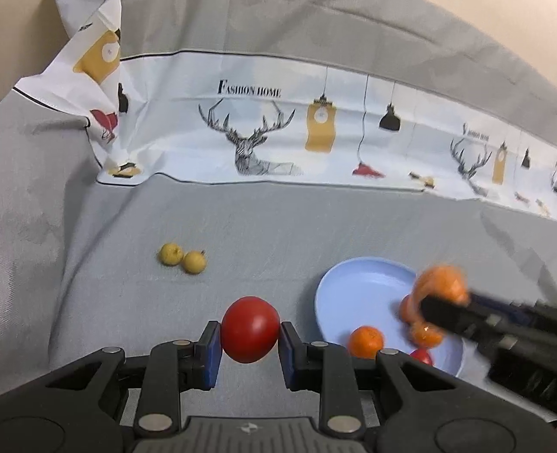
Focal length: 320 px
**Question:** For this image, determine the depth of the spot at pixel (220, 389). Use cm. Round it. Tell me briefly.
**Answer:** Roughly 26 centimeters.

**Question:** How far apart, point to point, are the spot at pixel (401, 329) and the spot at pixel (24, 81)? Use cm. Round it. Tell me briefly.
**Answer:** Somewhere around 59 centimeters.

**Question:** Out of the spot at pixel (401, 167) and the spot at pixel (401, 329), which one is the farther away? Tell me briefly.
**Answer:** The spot at pixel (401, 167) is farther.

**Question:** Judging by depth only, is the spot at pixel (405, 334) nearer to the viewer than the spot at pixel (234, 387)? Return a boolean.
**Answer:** false

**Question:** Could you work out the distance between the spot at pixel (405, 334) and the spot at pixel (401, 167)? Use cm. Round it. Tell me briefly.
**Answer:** My estimate is 47 centimeters.

